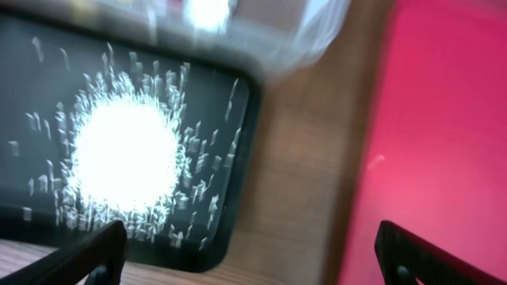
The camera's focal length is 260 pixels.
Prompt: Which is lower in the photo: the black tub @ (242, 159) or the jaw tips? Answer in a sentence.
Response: The jaw tips are lower in the photo.

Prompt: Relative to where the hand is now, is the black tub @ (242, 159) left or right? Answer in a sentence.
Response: Aligning the TCP with the black tub @ (242, 159) requires a shift to the left.

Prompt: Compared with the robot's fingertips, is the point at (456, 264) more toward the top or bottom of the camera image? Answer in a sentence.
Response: The point at (456, 264) is nearer the bottom of the camera image than the robot's fingertips.

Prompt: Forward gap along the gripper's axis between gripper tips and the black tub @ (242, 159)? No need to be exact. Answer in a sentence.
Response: Looking down the gripper's axis, the fingertips are behind the black tub @ (242, 159) by 6 in.

